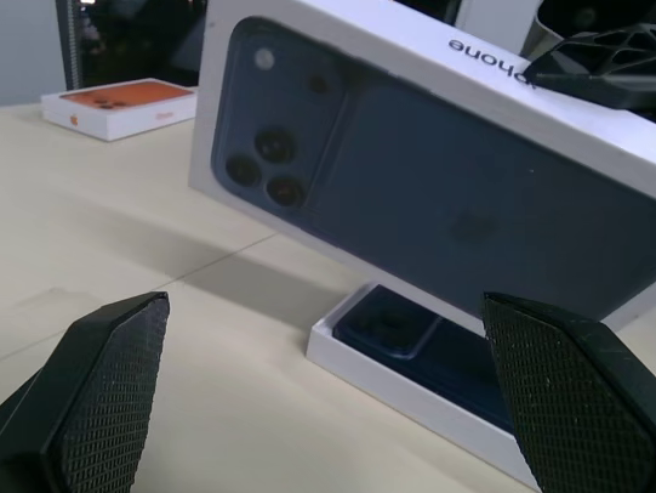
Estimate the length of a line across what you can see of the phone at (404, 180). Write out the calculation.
Real span ≈ 16.5 cm
Opposite edges: (223, 94), (636, 292)
Span in the image = √((636 − 223)² + (292 − 94)²) = 458 px
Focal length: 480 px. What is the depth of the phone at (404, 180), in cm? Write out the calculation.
Depth = focal length × real span / span in the image = 480 × 16.5 / 458 = 17.3 cm
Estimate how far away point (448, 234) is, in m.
0.180
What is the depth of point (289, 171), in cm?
19.2
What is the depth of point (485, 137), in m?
0.152
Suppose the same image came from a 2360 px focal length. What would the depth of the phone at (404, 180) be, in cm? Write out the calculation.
Depth = focal length × real span / span in the image = 2360 × 16.5 / 458 = 85.0 cm
